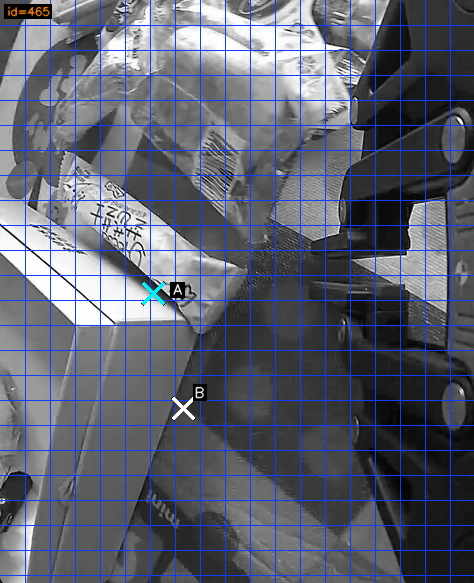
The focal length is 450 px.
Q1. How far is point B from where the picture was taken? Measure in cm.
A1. 21.8

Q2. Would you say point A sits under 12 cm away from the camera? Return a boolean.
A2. False

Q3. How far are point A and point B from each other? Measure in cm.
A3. 5.8

